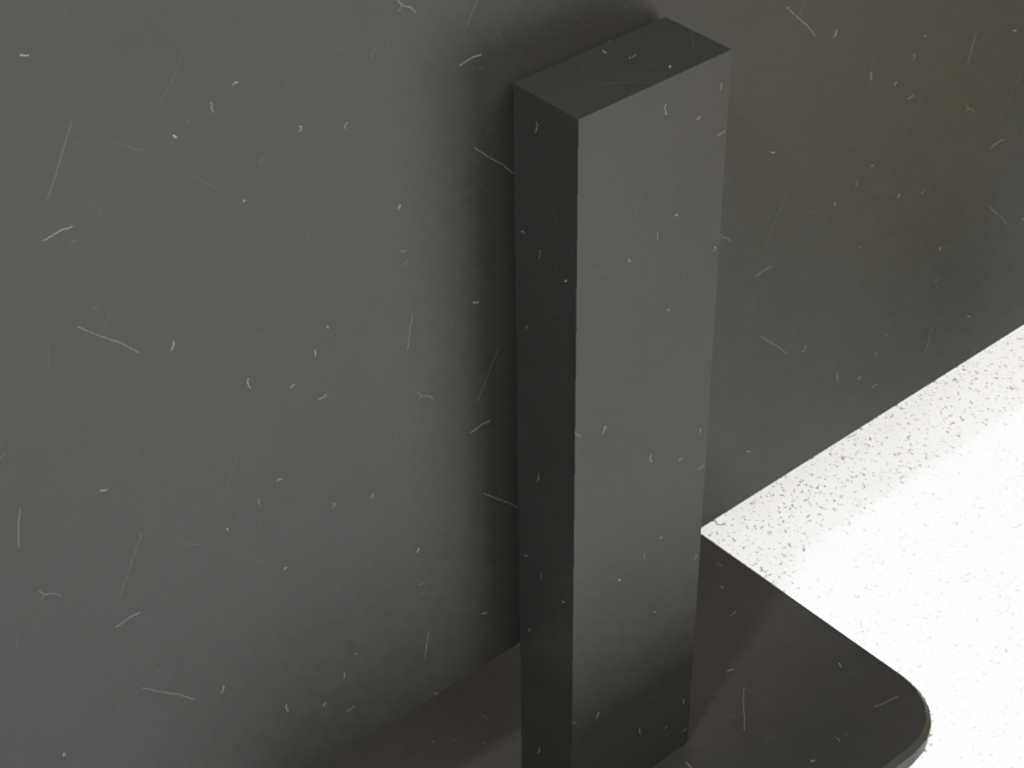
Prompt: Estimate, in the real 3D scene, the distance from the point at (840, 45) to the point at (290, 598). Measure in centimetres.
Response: 23.5cm

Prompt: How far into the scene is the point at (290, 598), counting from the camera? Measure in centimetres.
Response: 54.6cm

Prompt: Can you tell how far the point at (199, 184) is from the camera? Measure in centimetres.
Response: 45.4cm

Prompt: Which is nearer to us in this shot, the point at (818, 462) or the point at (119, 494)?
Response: the point at (119, 494)

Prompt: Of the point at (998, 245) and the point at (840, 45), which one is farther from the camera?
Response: the point at (998, 245)

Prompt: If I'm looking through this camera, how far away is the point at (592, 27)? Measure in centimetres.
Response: 51.9cm

